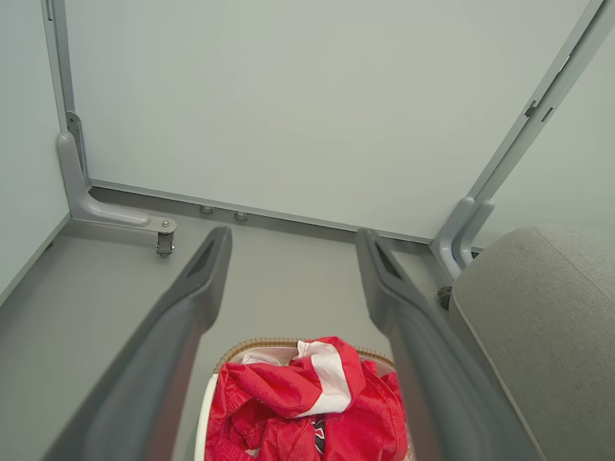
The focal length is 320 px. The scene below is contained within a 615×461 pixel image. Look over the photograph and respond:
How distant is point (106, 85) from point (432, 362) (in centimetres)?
72.6

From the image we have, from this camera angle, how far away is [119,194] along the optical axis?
75.7 centimetres

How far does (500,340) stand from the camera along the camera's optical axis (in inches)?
22.53

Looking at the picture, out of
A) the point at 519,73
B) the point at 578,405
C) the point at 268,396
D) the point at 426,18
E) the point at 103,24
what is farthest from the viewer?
the point at 519,73

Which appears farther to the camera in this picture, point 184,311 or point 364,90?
point 364,90

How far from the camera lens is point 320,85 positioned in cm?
62.5

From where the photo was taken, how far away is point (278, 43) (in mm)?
567

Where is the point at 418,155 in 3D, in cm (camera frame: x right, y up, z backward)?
(26.2, 17.9, -75.3)

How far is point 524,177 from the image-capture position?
2.736ft

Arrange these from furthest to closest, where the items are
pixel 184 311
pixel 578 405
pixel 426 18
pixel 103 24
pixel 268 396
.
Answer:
pixel 426 18
pixel 103 24
pixel 578 405
pixel 268 396
pixel 184 311

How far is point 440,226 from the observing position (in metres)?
0.903

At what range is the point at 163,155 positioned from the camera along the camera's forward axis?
2.212 ft

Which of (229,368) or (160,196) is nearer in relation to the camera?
(229,368)

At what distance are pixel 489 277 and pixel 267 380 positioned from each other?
1.535 feet

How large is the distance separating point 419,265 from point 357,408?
60.3 cm

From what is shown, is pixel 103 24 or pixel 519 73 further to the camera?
pixel 519 73

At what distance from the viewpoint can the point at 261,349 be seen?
44.3cm

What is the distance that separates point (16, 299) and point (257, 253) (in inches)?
19.25

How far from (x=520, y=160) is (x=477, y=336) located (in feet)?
1.538

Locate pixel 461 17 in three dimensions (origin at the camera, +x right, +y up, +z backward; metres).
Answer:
(0.290, 0.401, -0.580)

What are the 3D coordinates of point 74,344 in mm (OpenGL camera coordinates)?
(-389, -193, -490)

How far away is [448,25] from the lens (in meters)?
0.585

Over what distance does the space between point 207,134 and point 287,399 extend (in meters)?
0.535
